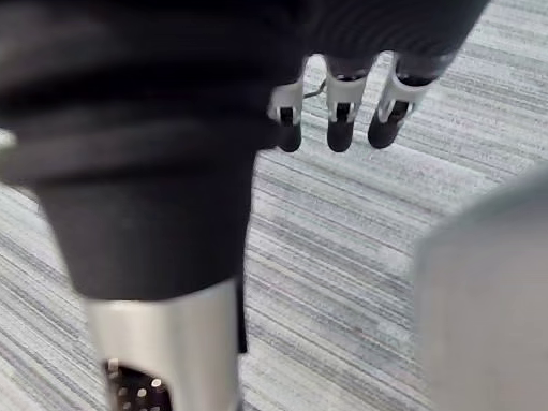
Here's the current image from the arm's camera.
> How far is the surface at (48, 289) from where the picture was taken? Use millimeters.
About 703 millimeters from the camera.
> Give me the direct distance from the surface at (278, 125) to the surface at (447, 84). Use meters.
Looks like 0.673 meters.
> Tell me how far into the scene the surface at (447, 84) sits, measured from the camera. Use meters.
It's 0.609 meters away.
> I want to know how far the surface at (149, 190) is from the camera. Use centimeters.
Approximately 4.7 centimeters.
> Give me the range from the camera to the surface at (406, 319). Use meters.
Approximately 0.499 meters.
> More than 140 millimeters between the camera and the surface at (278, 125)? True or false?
False
